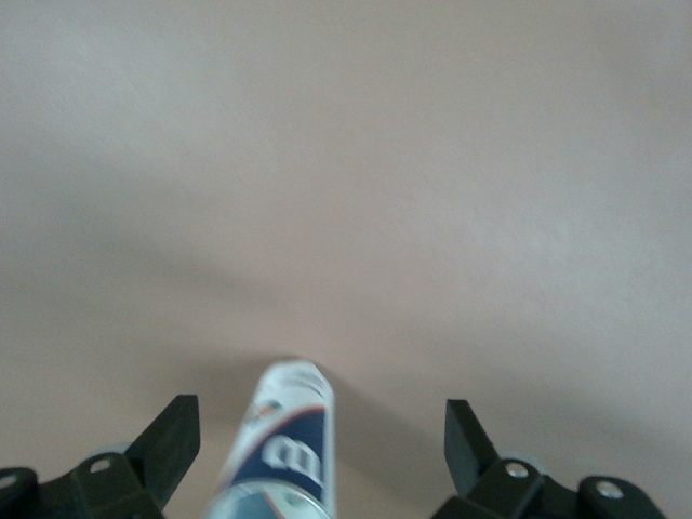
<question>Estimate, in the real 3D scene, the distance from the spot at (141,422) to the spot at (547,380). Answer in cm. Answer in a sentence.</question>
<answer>Taking depth into account, the spot at (141,422) and the spot at (547,380) are 42.7 cm apart.</answer>
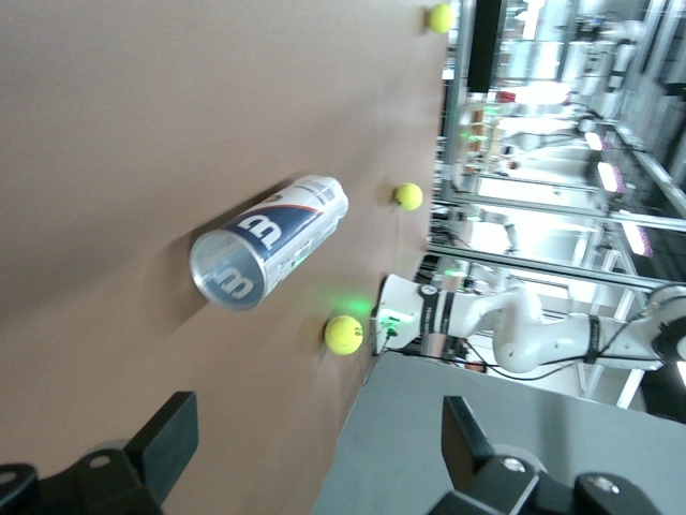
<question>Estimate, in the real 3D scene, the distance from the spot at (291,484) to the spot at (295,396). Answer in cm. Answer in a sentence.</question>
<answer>Taking depth into account, the spot at (291,484) and the spot at (295,396) are 17.1 cm apart.</answer>
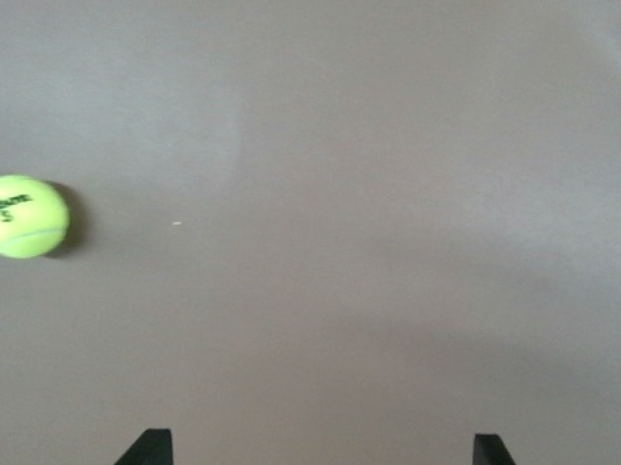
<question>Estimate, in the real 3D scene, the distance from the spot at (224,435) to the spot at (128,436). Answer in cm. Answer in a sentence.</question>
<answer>Taking depth into account, the spot at (224,435) and the spot at (128,436) are 9.3 cm apart.</answer>
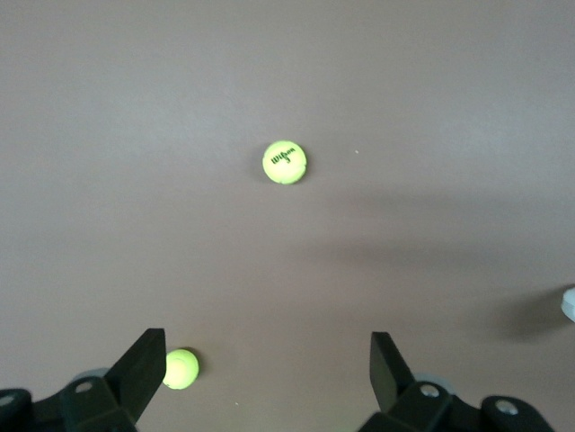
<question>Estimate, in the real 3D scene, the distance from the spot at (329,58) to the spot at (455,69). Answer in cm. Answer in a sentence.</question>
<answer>Taking depth into account, the spot at (329,58) and the spot at (455,69) are 20.7 cm apart.</answer>
